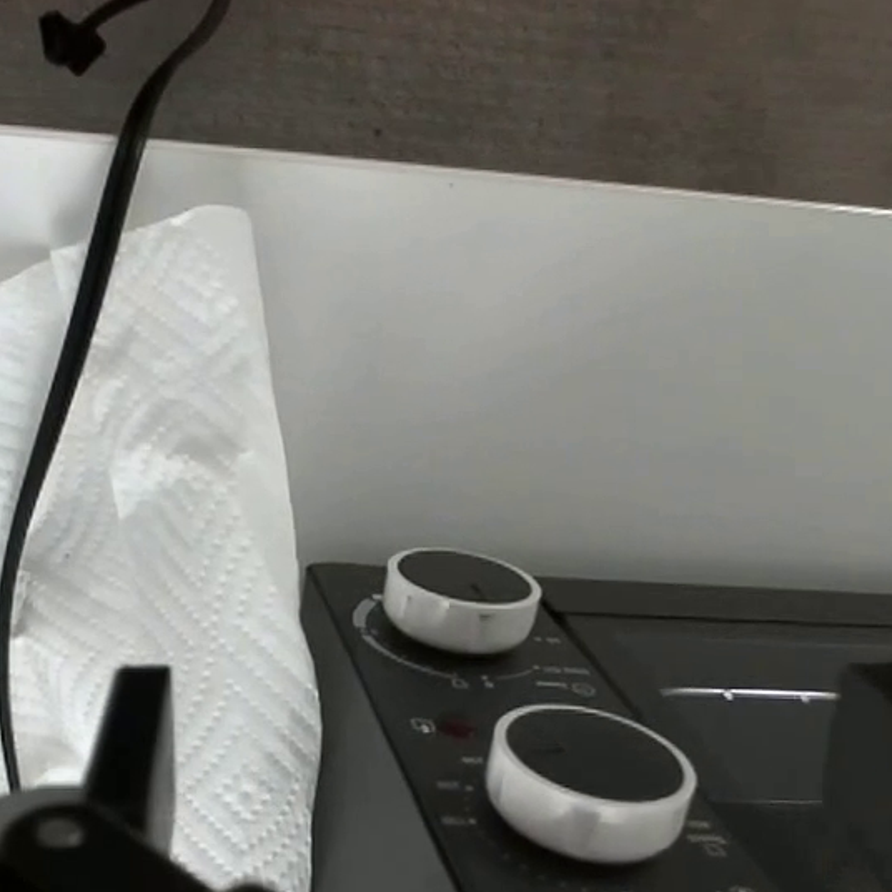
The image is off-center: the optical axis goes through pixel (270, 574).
Query: What translation vector, in centimetres, points from the camera to the knob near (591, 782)? Axes: x right, y down, z forward.
Result: (6.5, 4.2, 24.8)
